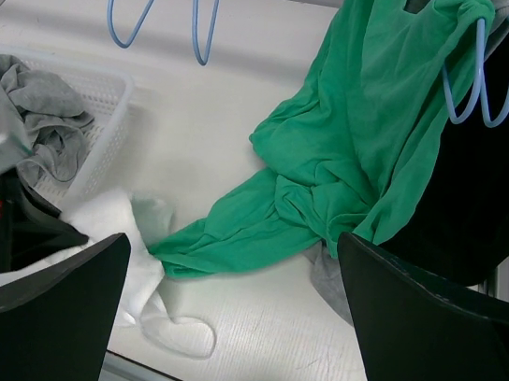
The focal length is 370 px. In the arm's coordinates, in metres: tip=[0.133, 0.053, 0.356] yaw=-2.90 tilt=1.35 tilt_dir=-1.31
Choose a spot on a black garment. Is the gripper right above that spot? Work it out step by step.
Black garment: pixel (472, 218)
Spot straight below the gripper: (255, 335)
Gap right in the picture ~ 0.243 m
Gap up in the picture ~ 0.106 m
Picture right, in the arm's axes = (cos(yaw), sin(yaw)) = (cos(-2.90), sin(-2.90)) = (-0.971, -0.239)
Picture up, in the arm's axes = (-sin(yaw), cos(yaw)) = (0.239, -0.971)
Move = gap right * picture right + gap up * picture up = 0.243 * (-0.971, -0.239) + 0.106 * (0.239, -0.971) = (-0.211, -0.161) m
New position = tip + move = (0.133, 0.053) + (-0.211, -0.161) = (-0.078, -0.108) m
Distance to move = sqrt((-0.211)**2 + (-0.161)**2) = 0.265 m
Lined up (within 0.02 m)? 0.265 >= 0.02, so no
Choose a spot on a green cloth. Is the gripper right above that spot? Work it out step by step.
Green cloth: pixel (347, 148)
Spot straight below the gripper: (255, 335)
Gap right in the picture ~ 0.135 m
Gap up in the picture ~ 0.233 m
Picture right, in the arm's axes = (cos(yaw), sin(yaw)) = (cos(-2.90), sin(-2.90)) = (-0.971, -0.239)
Picture up, in the arm's axes = (-sin(yaw), cos(yaw)) = (0.239, -0.971)
Move = gap right * picture right + gap up * picture up = 0.135 * (-0.971, -0.239) + 0.233 * (0.239, -0.971) = (-0.075, -0.259) m
New position = tip + move = (0.133, 0.053) + (-0.075, -0.259) = (0.058, -0.206) m
Distance to move = sqrt((-0.075)**2 + (-0.259)**2) = 0.270 m
Lined up (within 0.02 m)? 0.270 >= 0.02, so no
